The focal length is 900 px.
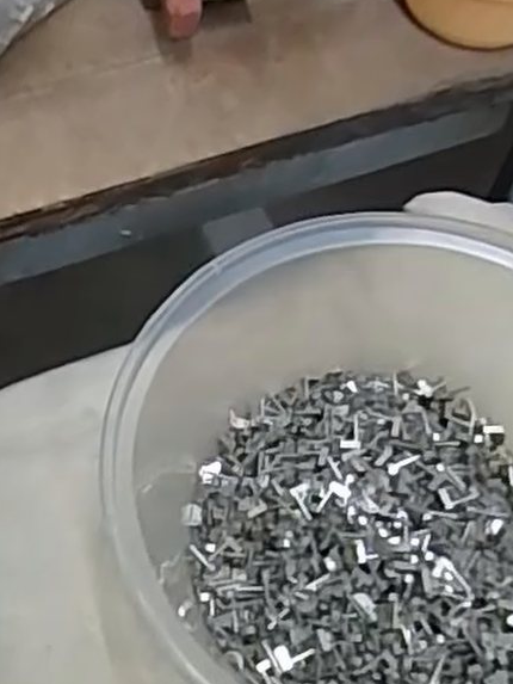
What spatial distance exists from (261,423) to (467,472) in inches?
2.37

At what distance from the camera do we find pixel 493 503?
25.6cm

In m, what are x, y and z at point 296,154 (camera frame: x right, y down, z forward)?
(0.014, -0.067, 0.328)

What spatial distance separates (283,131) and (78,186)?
7.4cm

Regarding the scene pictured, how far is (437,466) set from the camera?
256mm

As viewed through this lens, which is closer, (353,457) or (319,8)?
(353,457)

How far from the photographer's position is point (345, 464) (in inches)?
10.11

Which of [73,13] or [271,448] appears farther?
[73,13]

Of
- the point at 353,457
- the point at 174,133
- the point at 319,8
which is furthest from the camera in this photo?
the point at 319,8

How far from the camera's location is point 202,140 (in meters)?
0.311

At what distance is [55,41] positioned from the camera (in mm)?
334

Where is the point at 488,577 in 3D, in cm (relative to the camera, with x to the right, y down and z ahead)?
(6.1, 6.3, 24.4)

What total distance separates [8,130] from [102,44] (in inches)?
2.10

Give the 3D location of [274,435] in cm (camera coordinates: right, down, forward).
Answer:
(0.5, 2.8, 26.8)

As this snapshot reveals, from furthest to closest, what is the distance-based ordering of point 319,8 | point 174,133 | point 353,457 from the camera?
point 319,8 > point 174,133 > point 353,457

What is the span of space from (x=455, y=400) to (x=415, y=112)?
11.7 cm

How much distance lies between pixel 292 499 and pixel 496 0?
19.1 cm

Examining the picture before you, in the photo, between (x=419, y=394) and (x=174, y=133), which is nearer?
(x=419, y=394)

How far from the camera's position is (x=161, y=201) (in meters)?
0.319

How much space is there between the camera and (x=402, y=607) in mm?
242

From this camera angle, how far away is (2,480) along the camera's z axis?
0.272 m

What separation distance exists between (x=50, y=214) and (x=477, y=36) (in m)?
0.170

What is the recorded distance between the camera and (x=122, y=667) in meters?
0.244
